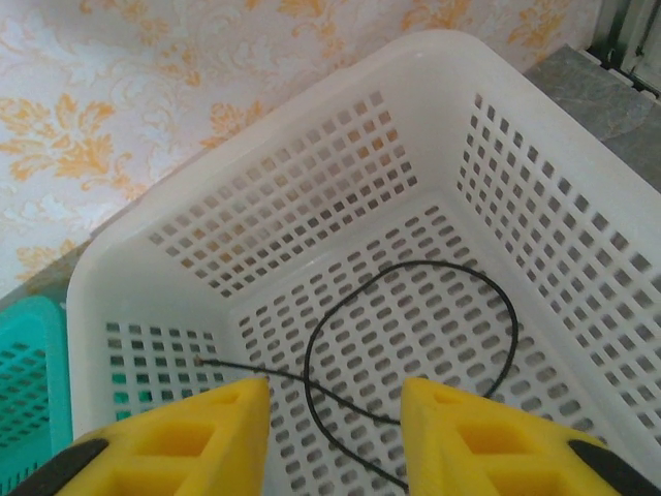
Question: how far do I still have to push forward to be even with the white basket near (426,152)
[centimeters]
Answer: 19.1 cm

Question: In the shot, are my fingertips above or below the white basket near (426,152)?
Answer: Below

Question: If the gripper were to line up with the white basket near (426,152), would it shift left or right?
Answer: Right

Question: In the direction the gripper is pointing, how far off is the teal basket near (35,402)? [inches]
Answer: 5.8 in

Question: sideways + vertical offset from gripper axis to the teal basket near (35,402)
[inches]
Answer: 8.7 in to the left / 6.4 in down

